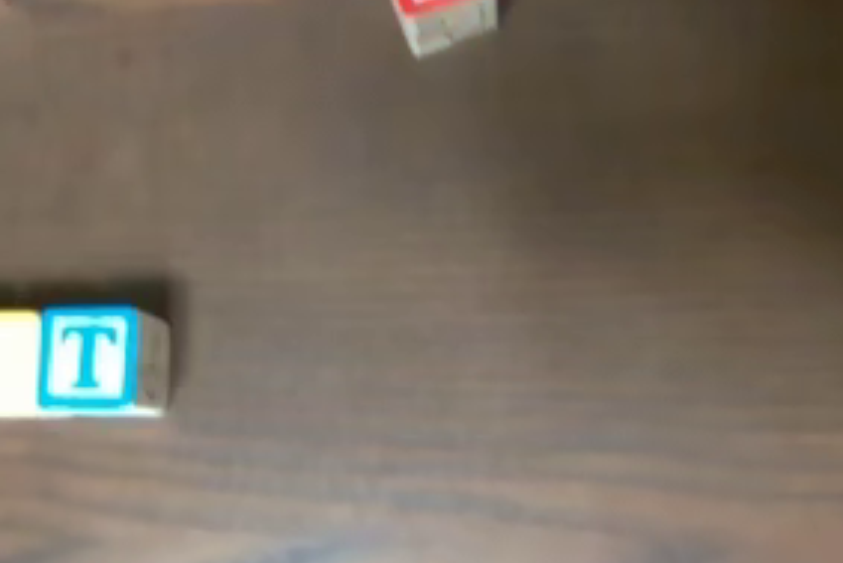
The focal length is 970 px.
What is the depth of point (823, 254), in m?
0.291
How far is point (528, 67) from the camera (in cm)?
31.3
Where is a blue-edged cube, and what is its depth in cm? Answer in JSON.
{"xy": [105, 344], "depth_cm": 28.4}
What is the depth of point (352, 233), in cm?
31.2
